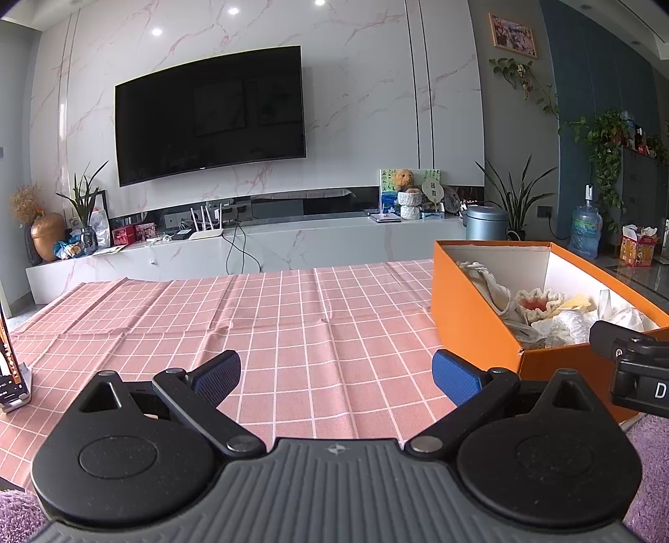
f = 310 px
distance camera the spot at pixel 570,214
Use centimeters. 197.1 centimeters
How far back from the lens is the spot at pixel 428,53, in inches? 60.5 inches
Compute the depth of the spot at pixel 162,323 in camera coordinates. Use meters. 0.472 meters
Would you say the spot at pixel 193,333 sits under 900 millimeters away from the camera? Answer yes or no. yes
